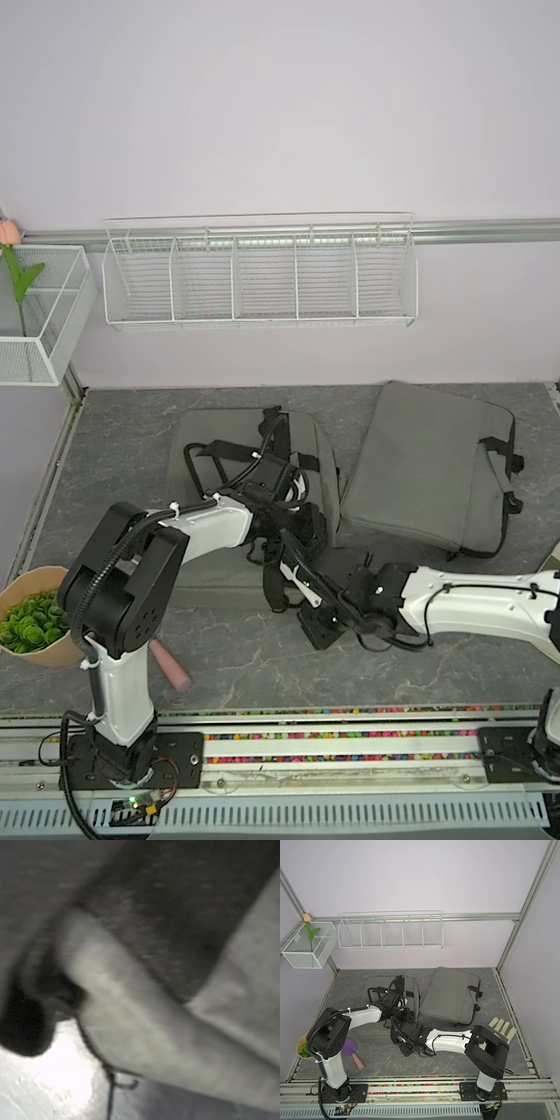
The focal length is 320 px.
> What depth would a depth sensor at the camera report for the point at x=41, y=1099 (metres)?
0.127m
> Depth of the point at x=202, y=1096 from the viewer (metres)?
0.123m
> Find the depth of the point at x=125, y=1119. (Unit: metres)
0.125m
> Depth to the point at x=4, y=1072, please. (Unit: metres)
0.127m
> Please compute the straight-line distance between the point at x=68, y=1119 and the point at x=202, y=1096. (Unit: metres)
0.053m
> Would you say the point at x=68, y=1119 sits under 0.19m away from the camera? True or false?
true
